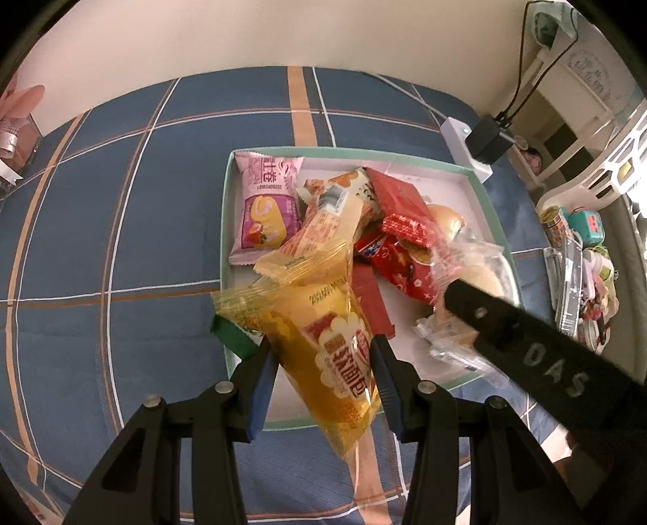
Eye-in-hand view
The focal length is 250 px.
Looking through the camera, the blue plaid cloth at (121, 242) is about 18 centimetres away.
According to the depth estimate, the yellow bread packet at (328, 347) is 10 centimetres from the camera.
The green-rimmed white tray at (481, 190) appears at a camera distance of 25 centimetres.
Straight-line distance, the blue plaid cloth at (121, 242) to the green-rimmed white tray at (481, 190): 41 centimetres.
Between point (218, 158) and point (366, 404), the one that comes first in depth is point (366, 404).
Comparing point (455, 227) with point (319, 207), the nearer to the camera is point (319, 207).
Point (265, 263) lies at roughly 14 centimetres from the camera.
